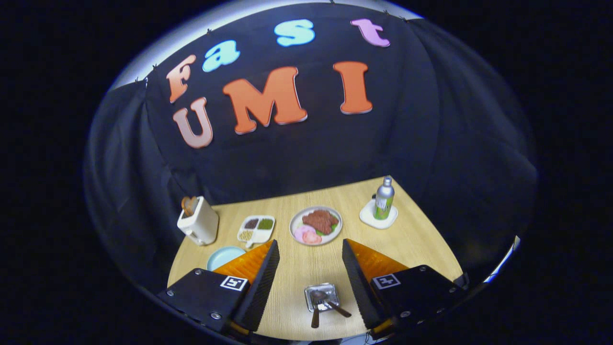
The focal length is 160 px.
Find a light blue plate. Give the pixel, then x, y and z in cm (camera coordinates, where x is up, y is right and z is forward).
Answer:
(224, 256), at (-35.2, -34.4, 47.8)

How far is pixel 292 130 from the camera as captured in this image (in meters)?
0.706

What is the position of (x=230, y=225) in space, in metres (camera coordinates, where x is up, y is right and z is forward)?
(-0.265, -0.398, 0.666)

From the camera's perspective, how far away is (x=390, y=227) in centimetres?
51.1

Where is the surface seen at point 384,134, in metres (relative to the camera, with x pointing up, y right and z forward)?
(0.260, 0.374, 0.709)

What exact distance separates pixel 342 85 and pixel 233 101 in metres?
0.507

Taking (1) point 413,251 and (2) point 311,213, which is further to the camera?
(2) point 311,213

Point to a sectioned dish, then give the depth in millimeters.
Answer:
[256,229], 606 millimeters

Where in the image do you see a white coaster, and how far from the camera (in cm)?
[379,224], 53.0 cm

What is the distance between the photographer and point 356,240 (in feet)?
1.626

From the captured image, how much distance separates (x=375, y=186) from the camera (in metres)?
0.760

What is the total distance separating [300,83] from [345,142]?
38.5cm

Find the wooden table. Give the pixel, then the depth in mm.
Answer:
[416,239], 422 mm

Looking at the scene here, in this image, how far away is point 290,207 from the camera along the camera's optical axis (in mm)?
742

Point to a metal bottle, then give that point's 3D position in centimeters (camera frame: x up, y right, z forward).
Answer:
[384, 198], at (-7.3, 24.1, 47.6)

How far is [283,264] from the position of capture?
452 mm

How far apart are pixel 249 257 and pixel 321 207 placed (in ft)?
1.871

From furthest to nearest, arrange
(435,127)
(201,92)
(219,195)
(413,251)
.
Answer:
(219,195) → (435,127) → (201,92) → (413,251)

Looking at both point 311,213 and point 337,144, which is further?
point 337,144

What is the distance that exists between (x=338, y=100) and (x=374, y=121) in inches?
8.28

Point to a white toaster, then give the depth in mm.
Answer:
(199,223), 503 mm

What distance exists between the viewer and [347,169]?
84.6 cm

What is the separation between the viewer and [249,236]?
572 millimetres
